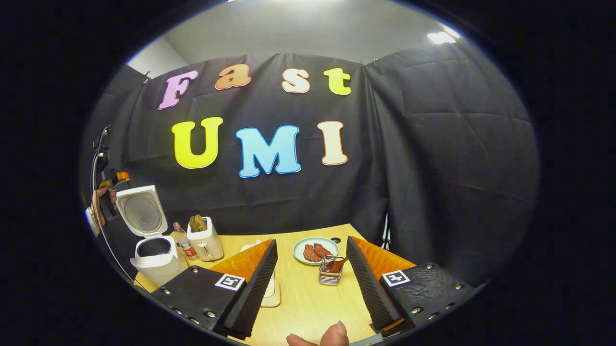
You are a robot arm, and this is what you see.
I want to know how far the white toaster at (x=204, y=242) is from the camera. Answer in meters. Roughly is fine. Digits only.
0.45

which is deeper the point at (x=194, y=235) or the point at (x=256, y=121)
point at (x=256, y=121)

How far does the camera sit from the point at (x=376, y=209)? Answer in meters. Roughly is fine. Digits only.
0.93

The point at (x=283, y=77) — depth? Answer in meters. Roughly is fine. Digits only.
0.75

